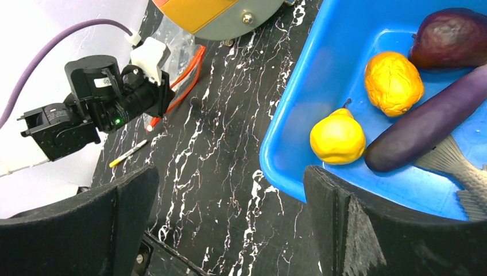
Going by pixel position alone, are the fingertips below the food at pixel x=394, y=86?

Yes.

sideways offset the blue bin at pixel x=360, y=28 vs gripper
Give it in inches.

Estimate: 7 in right.

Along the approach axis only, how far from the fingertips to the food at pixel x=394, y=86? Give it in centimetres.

About 16 cm along the axis.

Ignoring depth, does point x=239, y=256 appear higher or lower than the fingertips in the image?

Point x=239, y=256 is lower in the image.

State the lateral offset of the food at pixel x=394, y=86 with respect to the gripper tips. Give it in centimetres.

Should be 19 cm right.

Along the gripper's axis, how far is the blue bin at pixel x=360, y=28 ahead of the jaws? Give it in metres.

Roughly 0.26 m ahead of the tips.

